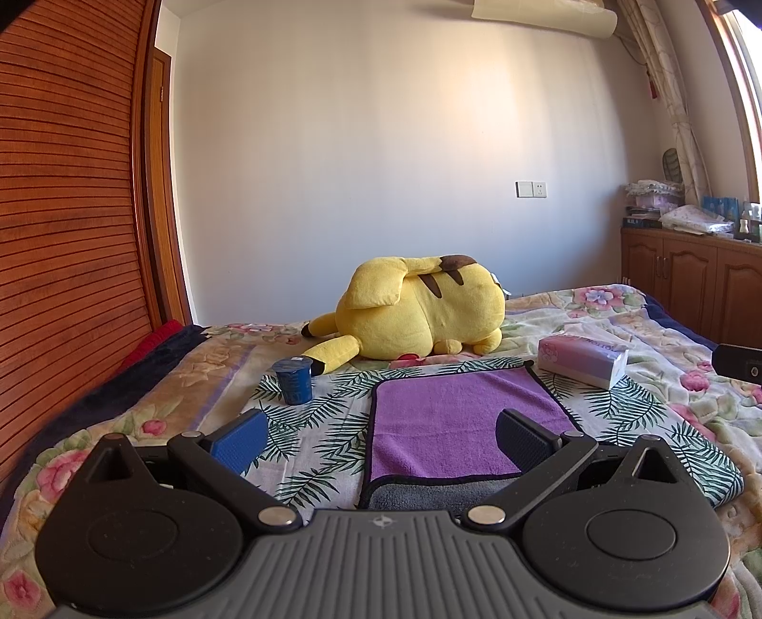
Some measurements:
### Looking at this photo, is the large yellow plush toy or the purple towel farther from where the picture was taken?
large yellow plush toy

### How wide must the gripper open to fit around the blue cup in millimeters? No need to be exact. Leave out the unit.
51

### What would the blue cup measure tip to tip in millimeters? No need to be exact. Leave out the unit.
76

